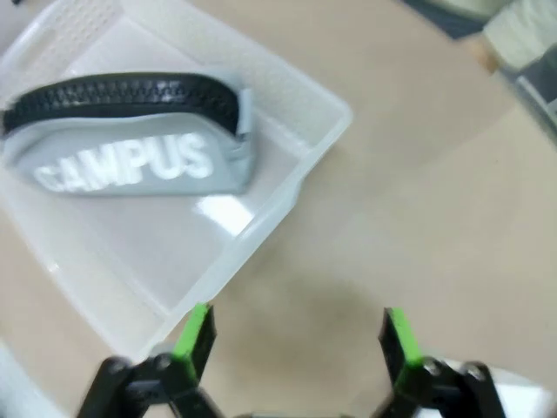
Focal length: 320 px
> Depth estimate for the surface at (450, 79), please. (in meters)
About 0.27 metres.
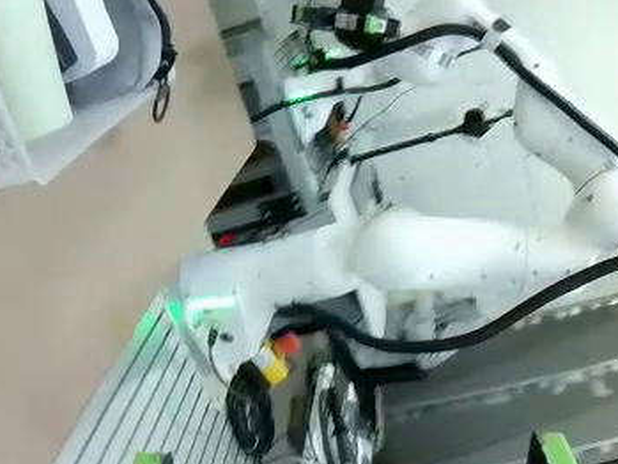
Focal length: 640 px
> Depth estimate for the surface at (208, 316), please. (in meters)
About 0.98 metres.
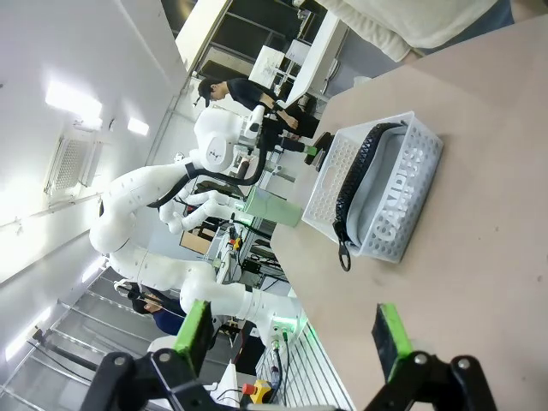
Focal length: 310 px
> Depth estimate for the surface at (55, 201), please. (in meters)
About 2.75 metres.
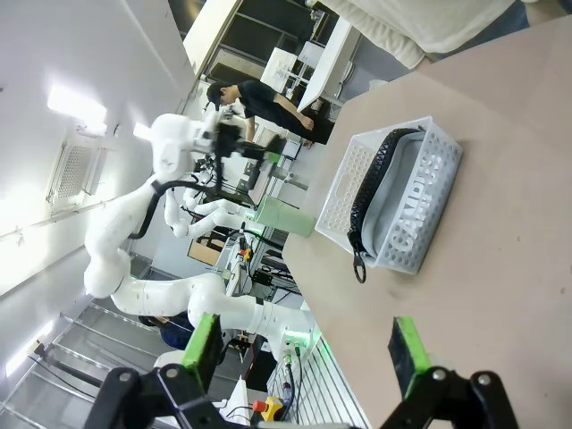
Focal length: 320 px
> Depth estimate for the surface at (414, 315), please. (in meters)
About 0.39 metres.
